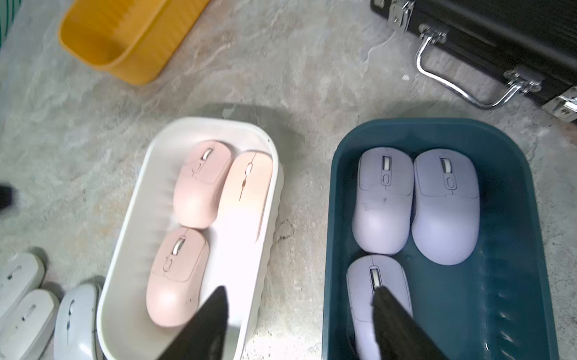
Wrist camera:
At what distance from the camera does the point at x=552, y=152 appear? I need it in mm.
approx. 248 mm
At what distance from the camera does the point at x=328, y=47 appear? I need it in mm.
approx. 332 mm
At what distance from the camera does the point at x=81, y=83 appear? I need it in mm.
approx. 419 mm
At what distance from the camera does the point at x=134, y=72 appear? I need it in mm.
approx. 359 mm
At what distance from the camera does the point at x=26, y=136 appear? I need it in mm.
approx. 418 mm
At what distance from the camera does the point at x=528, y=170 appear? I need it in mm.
approx. 193 mm
